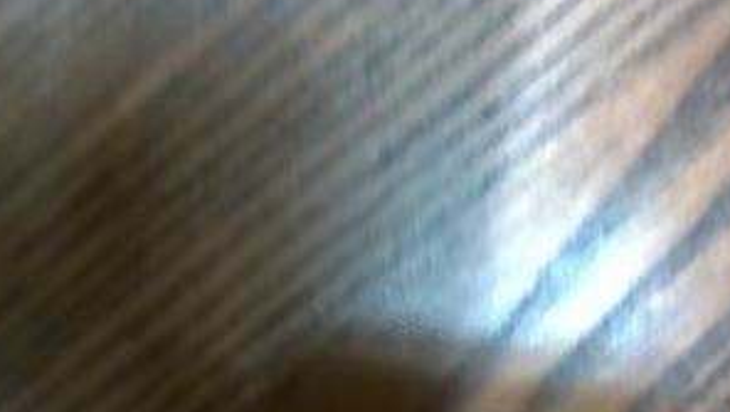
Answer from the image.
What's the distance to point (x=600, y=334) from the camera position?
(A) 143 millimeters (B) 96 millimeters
B
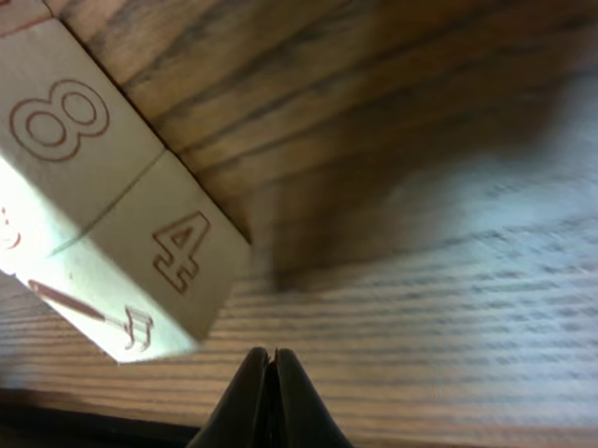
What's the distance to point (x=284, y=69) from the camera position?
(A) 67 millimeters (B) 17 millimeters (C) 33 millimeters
A
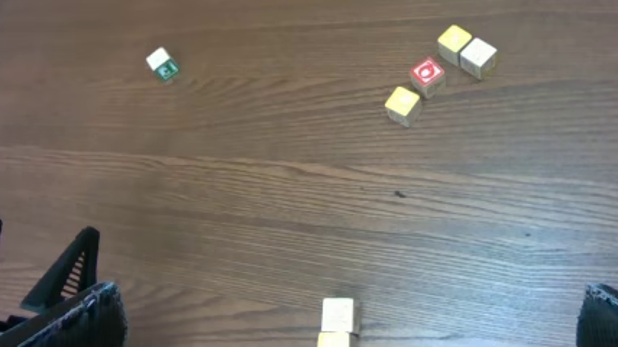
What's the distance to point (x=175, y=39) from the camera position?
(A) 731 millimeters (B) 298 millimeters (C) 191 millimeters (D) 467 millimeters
A
